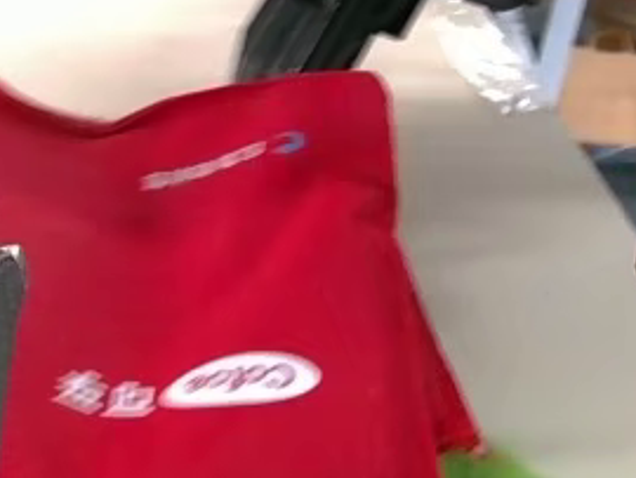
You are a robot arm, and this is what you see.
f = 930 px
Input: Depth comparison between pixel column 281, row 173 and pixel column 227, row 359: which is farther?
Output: The farther one is pixel column 281, row 173.
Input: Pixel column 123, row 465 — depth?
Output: Its depth is about 168 mm.
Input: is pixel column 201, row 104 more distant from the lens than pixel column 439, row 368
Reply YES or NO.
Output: YES.
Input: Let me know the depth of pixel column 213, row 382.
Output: Pixel column 213, row 382 sits about 184 mm away.
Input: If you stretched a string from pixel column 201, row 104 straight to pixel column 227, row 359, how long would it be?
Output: Roughly 90 mm.
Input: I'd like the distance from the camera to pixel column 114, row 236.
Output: Somewhere near 221 mm.
